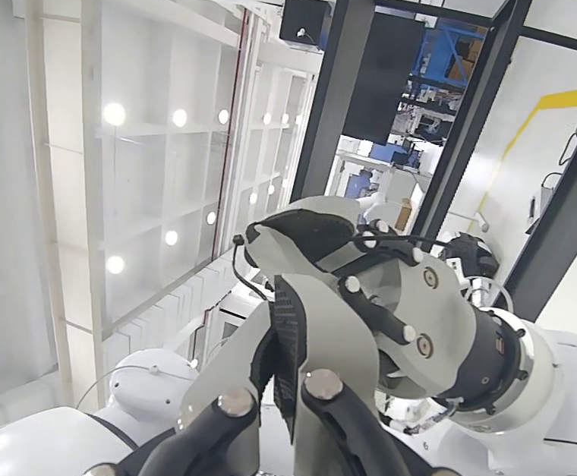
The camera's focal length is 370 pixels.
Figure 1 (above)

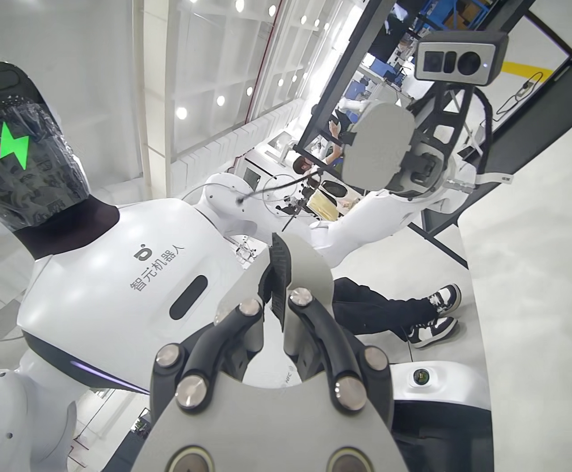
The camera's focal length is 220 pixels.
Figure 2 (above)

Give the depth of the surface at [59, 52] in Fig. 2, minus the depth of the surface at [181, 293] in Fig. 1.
-2.55 metres.
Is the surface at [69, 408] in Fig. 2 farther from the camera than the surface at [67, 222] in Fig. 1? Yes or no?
No.
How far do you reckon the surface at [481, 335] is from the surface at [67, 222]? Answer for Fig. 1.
3.24 metres.
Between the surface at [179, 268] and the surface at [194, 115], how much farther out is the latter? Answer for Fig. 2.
3.08 metres.
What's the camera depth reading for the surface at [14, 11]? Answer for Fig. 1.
2.58 metres.
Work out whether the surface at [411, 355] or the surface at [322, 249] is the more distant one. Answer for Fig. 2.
The surface at [411, 355].
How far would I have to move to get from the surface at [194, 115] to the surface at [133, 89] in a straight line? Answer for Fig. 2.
0.95 metres.
